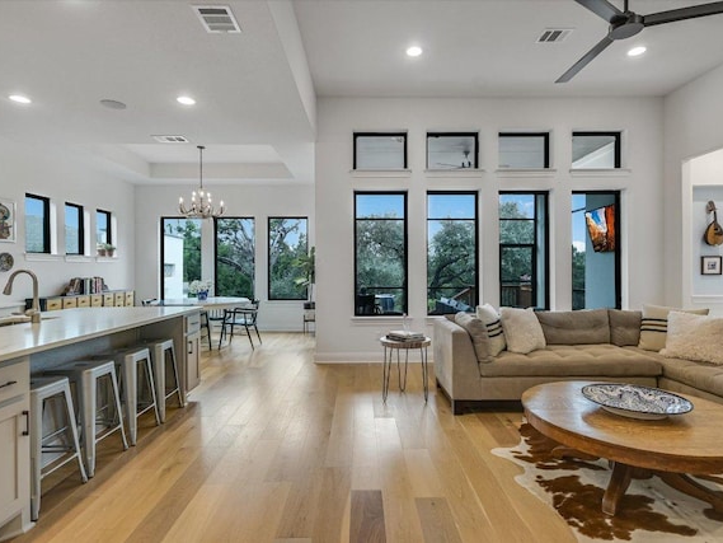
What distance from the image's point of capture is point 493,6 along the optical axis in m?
3.73

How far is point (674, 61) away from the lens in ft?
15.7

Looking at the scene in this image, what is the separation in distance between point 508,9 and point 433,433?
3.66 meters

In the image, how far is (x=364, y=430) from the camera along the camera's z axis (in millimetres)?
3326

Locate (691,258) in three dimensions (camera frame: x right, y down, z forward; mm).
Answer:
(4295, -164, 5491)

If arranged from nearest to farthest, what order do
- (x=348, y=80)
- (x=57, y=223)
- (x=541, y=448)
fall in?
(x=541, y=448)
(x=348, y=80)
(x=57, y=223)

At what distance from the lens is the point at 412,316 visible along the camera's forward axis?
580 centimetres

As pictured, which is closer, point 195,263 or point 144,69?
point 144,69

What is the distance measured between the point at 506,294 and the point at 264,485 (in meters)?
4.41

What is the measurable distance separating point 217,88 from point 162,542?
11.8 feet

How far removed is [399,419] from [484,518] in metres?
1.46

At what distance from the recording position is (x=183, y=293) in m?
9.30

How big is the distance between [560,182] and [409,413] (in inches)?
154

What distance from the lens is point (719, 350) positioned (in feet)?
11.7

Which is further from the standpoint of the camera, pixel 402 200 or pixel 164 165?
pixel 164 165

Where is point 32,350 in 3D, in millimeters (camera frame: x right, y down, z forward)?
(-1583, 380, 2096)

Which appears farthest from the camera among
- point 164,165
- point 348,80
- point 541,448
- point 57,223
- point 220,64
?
point 164,165

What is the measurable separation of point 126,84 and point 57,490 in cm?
333

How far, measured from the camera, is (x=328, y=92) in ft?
18.3

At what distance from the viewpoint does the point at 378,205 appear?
6036 millimetres

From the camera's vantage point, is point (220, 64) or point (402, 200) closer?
point (220, 64)

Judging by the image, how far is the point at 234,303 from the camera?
628cm

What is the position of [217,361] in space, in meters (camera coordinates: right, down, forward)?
(-1.96, 1.24, 5.92)
